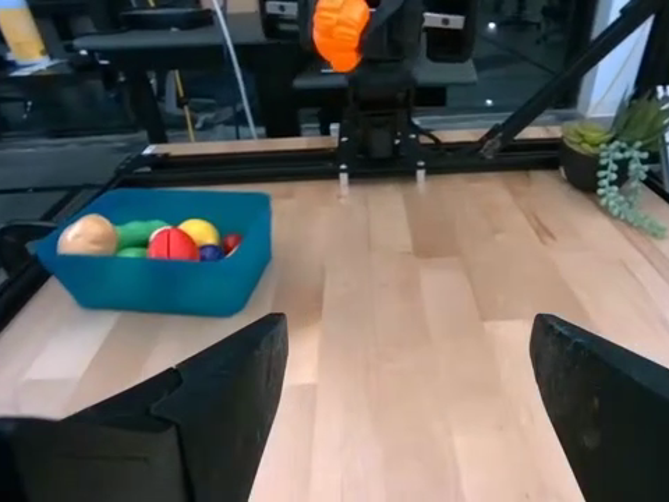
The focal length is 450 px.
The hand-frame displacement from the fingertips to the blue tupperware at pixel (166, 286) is 18.7 cm left, 10.2 cm down and 25.7 cm forward.
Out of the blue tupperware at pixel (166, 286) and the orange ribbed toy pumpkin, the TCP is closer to the orange ribbed toy pumpkin.
